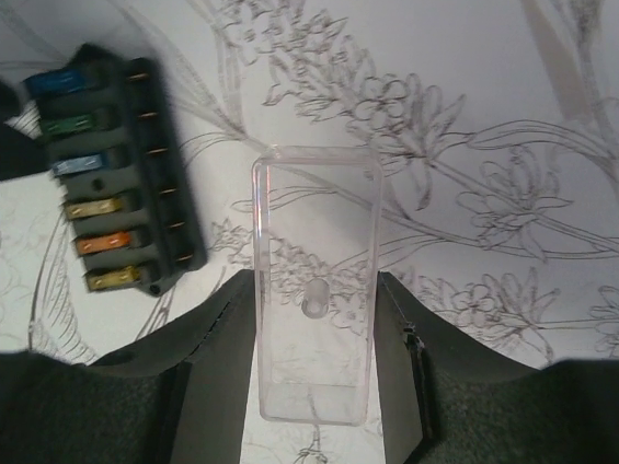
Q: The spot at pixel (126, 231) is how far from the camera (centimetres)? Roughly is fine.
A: About 17 cm.
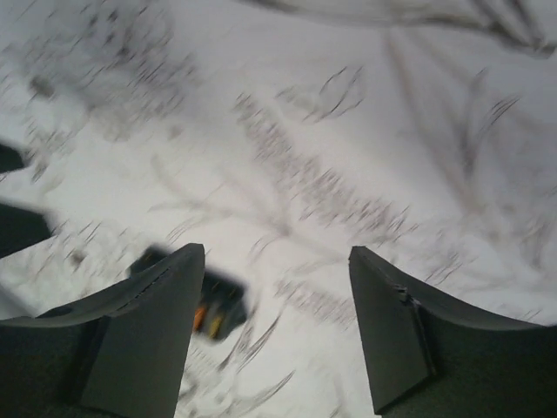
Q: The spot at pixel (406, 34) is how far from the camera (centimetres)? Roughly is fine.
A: About 24 cm.
